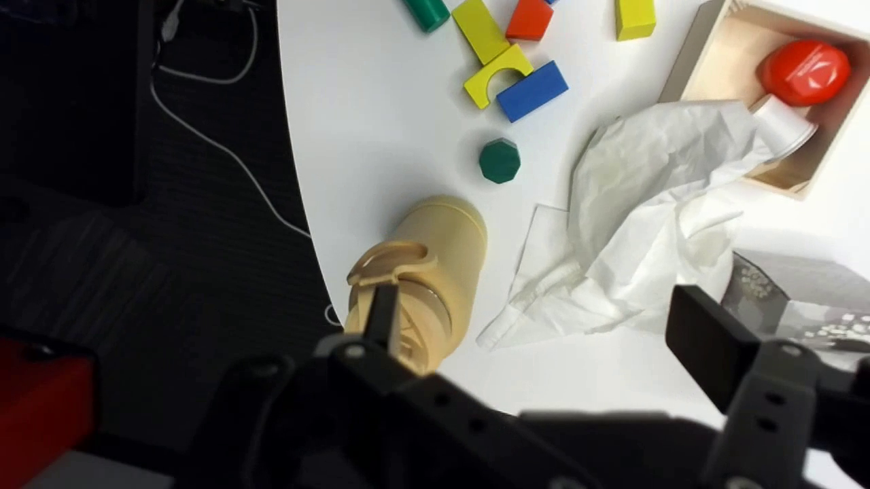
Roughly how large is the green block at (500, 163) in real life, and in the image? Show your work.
Actual size ~ 4.2 cm
Edge pixels: (493, 140), (506, 181)
Size in pixels = sqrt((506 - 493)**2 + (181 - 140)**2) = 43 px
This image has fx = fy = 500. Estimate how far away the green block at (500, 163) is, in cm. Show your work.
Depth = focal length * actual size / size in pixels = 500 * 4.2 / 43 = 48.8 cm
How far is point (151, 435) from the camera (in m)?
1.85
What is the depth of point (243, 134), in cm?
142.2
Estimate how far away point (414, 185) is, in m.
0.55
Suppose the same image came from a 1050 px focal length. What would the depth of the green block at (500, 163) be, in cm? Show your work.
Depth = focal length * actual size / size in pixels = 1050 * 4.2 / 43 = 102.6 cm
